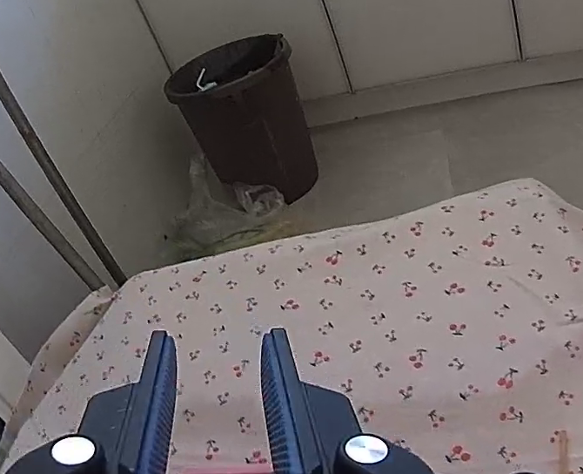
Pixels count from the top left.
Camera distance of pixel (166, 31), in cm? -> Approximately 114.6 cm.
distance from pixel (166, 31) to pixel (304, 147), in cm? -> Approximately 42.9 cm.
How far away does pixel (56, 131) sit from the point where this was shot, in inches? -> Approximately 31.8 in.
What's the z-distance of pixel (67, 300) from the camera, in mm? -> Approximately 774 mm.
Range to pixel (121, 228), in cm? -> Approximately 94.9 cm.
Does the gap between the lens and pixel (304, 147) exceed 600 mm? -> Yes.
